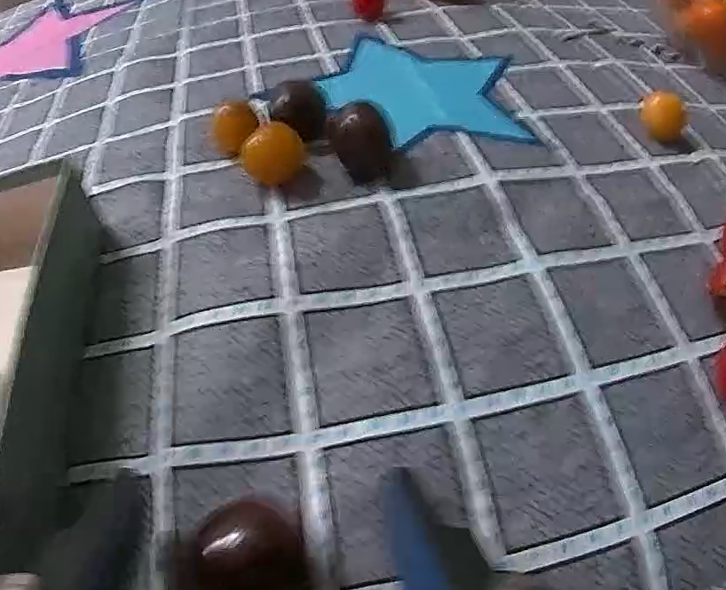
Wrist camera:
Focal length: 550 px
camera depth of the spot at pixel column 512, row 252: 0.174 metres
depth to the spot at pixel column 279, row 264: 0.173 metres
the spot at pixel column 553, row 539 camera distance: 0.115 metres
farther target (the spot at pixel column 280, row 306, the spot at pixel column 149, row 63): the spot at pixel column 149, row 63
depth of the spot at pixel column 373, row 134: 0.190 metres
